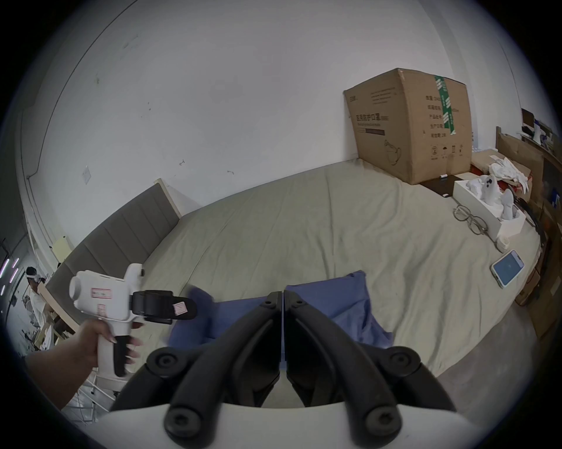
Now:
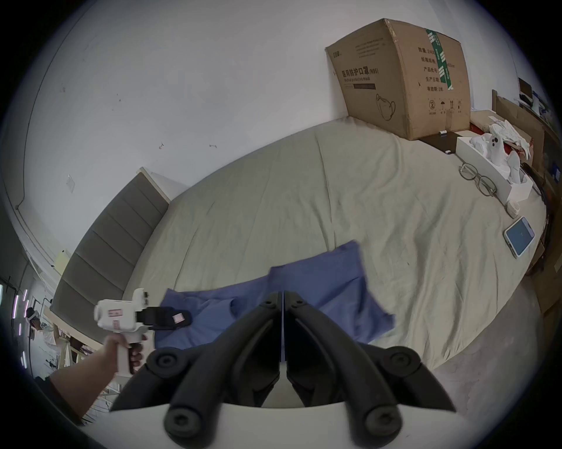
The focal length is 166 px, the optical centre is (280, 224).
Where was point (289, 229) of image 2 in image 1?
[295, 258]
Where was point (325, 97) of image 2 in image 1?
[339, 138]
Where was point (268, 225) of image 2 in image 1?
[276, 252]
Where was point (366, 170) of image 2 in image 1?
[368, 211]
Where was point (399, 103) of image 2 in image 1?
[404, 149]
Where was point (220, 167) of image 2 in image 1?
[234, 193]
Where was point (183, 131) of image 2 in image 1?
[205, 153]
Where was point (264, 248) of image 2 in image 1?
[271, 272]
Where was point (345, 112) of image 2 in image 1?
[356, 154]
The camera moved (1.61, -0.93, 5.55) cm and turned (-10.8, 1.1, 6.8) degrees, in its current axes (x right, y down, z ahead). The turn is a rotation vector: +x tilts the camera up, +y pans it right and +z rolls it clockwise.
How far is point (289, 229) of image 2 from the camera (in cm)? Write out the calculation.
Match in image 1: (295, 258)
Lens distortion: small
With the camera's turn undone = (295, 258) rotated by (10.8, -1.1, -6.8) degrees = (294, 225)
Parallax in x = 294 - 289 = 5 px, too small to triangulate
Estimated depth ~ 40.0 cm
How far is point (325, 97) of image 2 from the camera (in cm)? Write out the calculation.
Match in image 1: (339, 138)
Lens distortion: too large to triangulate
Estimated depth ~ 82.5 cm
